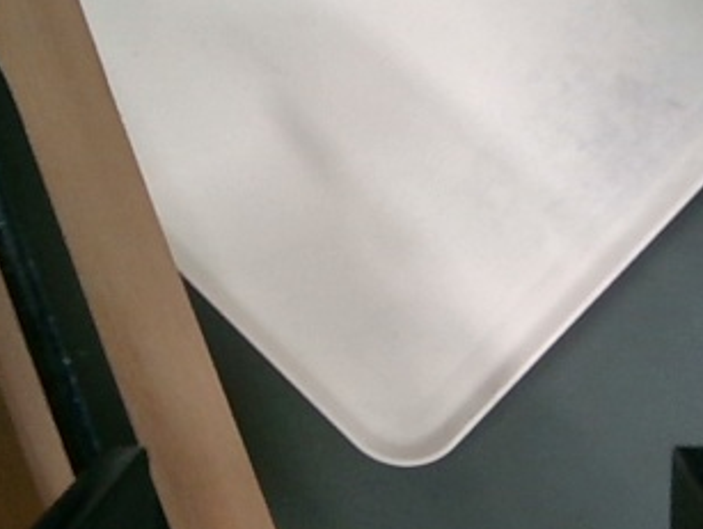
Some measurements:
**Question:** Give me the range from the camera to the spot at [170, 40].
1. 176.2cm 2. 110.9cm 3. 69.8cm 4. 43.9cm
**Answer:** 4

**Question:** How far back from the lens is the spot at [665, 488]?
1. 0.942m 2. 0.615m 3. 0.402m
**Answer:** 3

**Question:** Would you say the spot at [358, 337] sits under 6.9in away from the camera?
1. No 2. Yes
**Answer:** 1

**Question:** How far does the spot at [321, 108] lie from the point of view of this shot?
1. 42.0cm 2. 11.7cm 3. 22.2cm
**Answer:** 1

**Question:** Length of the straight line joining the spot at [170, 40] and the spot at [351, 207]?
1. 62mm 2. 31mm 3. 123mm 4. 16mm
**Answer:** 3

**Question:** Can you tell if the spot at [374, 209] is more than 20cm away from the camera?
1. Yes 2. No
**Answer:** 1

